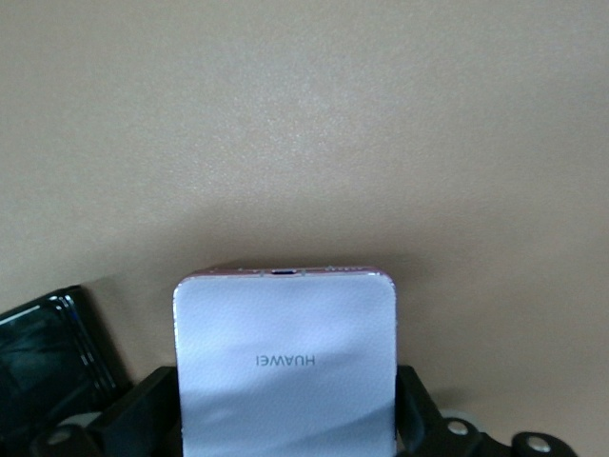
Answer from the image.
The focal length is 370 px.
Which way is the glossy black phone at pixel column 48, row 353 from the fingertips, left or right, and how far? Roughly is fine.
8 cm left
